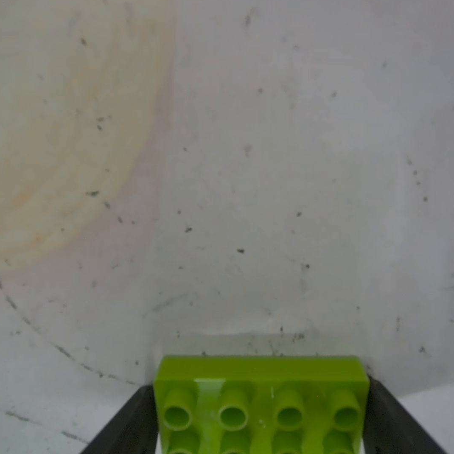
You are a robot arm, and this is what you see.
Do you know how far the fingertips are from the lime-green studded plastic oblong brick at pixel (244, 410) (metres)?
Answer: 0.014 metres
